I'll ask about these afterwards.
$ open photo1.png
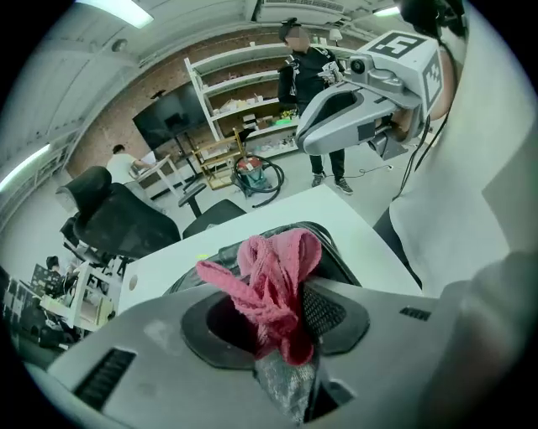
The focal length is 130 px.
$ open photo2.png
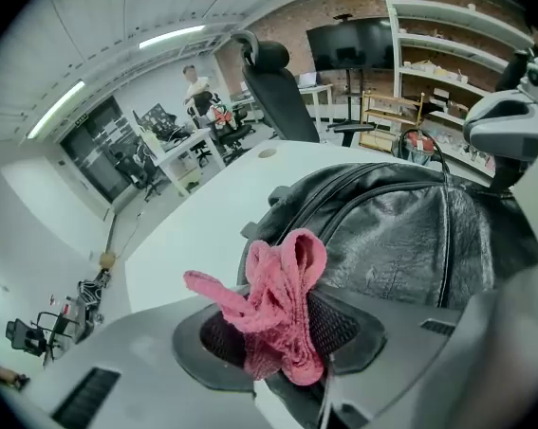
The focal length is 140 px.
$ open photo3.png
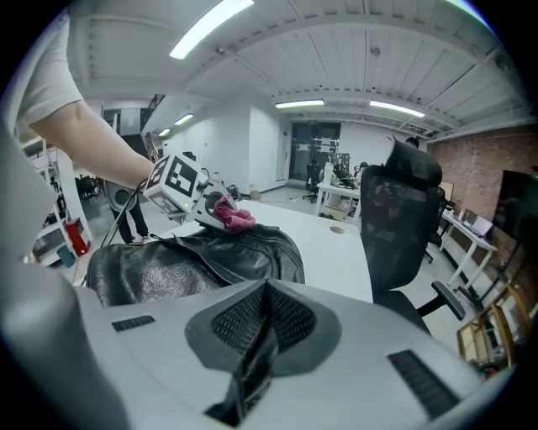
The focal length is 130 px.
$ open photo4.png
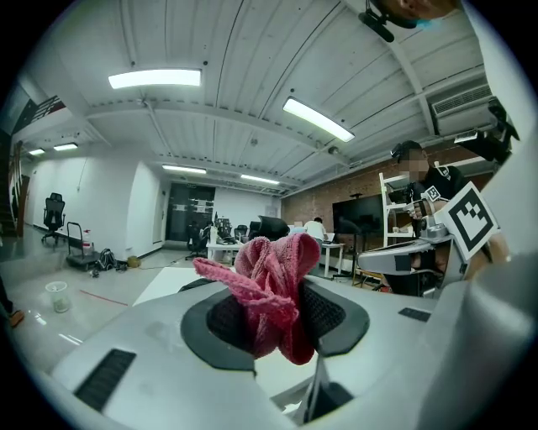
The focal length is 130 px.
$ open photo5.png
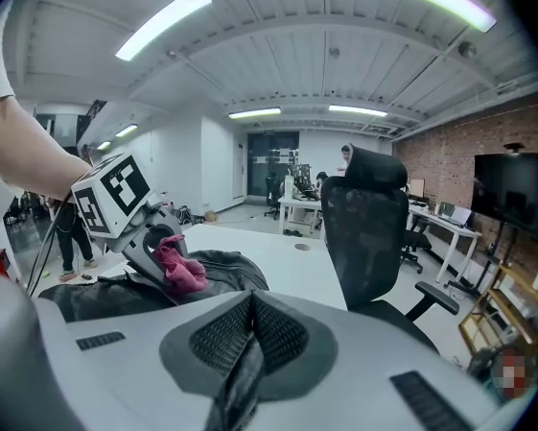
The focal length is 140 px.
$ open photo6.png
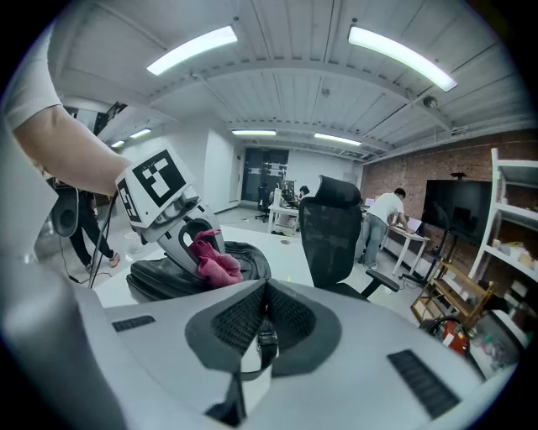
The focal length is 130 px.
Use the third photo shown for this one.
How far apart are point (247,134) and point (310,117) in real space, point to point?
241 centimetres
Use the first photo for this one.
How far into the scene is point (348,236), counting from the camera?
25 centimetres
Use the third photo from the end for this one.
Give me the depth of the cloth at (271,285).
8 centimetres
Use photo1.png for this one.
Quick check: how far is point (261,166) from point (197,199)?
123 centimetres
